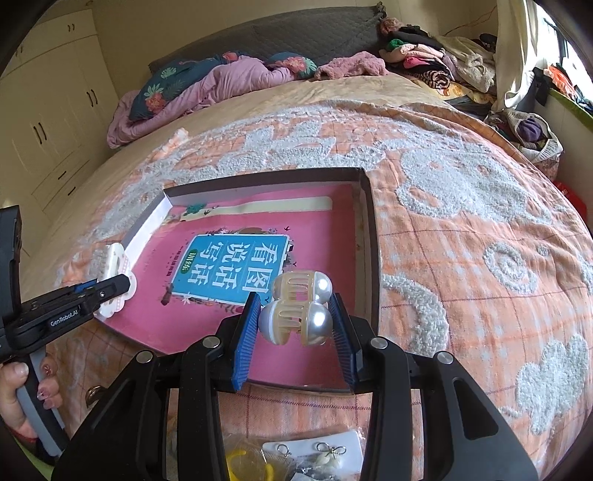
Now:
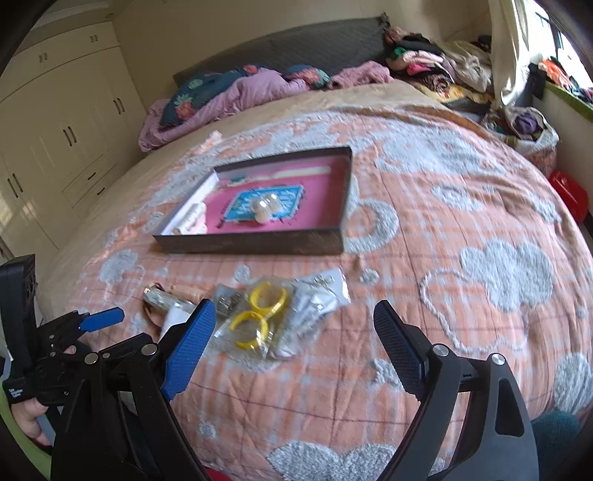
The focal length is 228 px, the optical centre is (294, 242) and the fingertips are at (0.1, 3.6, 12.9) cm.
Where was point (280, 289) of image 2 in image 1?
[263, 464]
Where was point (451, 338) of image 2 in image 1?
out of view
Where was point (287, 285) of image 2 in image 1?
[273, 456]
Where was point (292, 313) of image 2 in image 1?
out of view
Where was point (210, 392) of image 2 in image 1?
out of view
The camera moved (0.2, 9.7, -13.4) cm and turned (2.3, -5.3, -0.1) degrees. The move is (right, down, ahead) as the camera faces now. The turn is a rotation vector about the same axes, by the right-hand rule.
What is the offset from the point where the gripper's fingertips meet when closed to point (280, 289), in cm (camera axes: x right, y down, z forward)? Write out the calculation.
Match in image 1: (263, 464)
Lens distortion: too large to triangulate
Depth: about 21.9 cm
Right of the camera = (x - centre x) * depth / focal length = (280 - 294) * 21.9 / 228 = -1.3 cm
Down from the camera = (y - centre y) * depth / focal length = (289 - 242) * 21.9 / 228 = 4.5 cm
From the fingertips = (right, down, depth) - fingertips = (-1.3, 4.5, 21.9) - (0.1, 3.6, 12.9) = (-1.4, 0.9, 9.0) cm
Would the fingertips close on that exact spot? no
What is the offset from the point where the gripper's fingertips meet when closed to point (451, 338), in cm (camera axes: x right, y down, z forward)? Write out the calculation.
Match in image 1: out of view, so can't triangulate
Depth: about 14.7 cm
Right of the camera: about 13.3 cm
Down from the camera: about 8.2 cm
From the fingertips = (right, down, depth) - fingertips = (13.3, 8.2, 14.7) - (0.1, 3.6, 12.9) = (13.2, 4.6, 1.8) cm
Would the fingertips close on that exact spot? no
